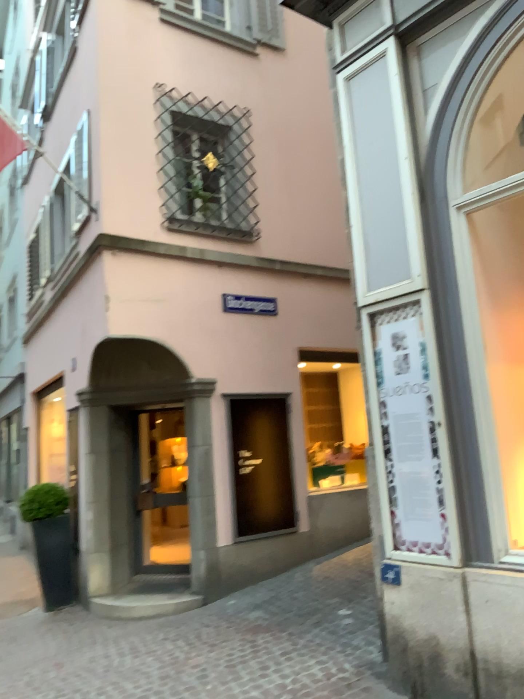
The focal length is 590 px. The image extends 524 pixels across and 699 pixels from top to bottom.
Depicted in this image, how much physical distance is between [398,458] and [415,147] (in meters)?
1.95

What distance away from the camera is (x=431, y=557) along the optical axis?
3383 mm

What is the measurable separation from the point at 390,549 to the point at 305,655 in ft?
3.74

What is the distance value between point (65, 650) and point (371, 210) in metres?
4.21

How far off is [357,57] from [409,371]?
2195 millimetres

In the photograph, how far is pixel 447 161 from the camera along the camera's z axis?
3535 mm

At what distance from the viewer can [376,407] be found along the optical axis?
148 inches

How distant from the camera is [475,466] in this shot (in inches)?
129

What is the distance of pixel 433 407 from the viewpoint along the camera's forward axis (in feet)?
11.3

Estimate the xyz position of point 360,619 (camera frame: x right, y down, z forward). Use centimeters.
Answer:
(79, 221, 465)

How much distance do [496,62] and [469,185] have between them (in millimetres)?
700

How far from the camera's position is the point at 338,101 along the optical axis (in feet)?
13.8

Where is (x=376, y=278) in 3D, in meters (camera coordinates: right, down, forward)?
(0.75, -0.41, 3.81)

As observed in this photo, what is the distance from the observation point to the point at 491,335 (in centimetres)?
342

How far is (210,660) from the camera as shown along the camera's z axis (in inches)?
164

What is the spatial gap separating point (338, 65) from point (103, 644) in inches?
192

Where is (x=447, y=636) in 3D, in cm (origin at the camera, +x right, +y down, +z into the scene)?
(103, 162, 322)

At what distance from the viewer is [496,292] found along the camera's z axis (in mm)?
3492
